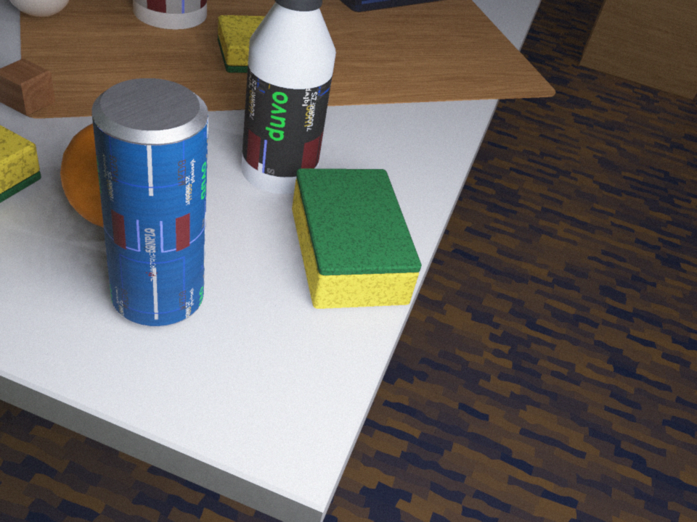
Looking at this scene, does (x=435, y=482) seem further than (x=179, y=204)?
Yes

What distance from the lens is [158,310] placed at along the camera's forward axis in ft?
1.308

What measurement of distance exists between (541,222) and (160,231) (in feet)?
4.577

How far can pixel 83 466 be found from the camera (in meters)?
1.054

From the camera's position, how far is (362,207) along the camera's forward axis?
18.21 inches

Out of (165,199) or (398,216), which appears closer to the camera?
(165,199)

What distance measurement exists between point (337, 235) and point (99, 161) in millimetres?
151

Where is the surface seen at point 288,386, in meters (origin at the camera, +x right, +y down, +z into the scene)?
(-0.033, 0.069, 0.398)

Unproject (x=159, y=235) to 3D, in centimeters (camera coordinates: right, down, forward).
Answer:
(-9.5, -1.3, 36.1)

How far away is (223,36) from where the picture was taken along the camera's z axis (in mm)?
620

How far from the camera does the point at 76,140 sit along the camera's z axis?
0.431 metres

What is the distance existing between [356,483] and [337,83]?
68.1 cm

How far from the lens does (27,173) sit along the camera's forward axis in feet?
1.554

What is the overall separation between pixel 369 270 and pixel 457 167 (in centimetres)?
18.7

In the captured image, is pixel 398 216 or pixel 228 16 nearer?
pixel 398 216

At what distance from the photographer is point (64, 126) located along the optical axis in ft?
1.753

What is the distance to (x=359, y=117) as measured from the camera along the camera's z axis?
0.605 m
